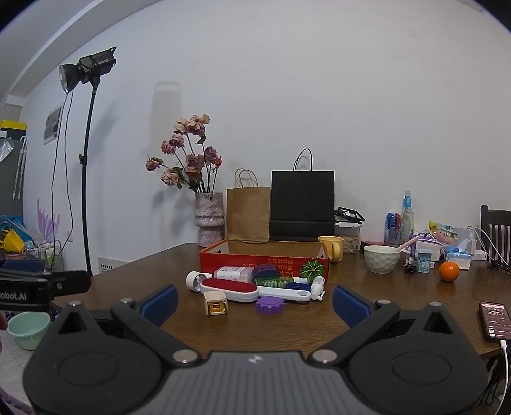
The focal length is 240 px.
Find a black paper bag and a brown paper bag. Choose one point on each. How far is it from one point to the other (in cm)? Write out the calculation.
Black paper bag: at (302, 200), depth ≈ 91.1 cm
Brown paper bag: at (247, 222), depth ≈ 101.3 cm
Gap in the image plane ≈ 23.2 cm
Depth gap = 101.3 - 91.1 = 10.2 cm
Distance = √(gap in the image plane² + depth gap²) = √(23.2² + 10.2²) = 25.3 cm
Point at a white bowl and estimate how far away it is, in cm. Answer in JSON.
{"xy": [380, 258], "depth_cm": 60.5}
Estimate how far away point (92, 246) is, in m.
1.379
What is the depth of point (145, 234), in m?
1.243
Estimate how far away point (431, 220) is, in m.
0.876
